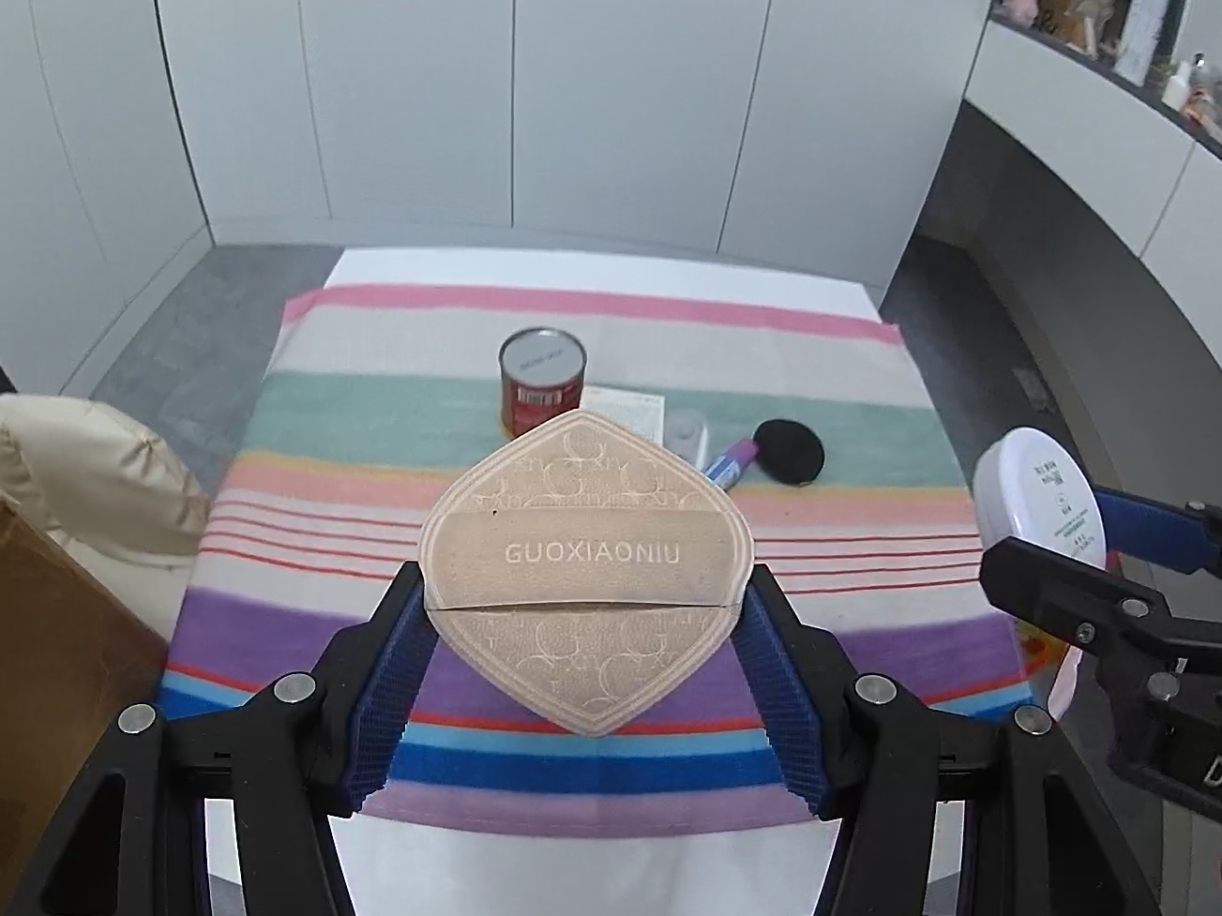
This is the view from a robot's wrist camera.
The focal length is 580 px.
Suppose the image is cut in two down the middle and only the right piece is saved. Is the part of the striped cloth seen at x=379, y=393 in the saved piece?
No
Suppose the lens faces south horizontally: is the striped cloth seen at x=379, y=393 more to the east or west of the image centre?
East
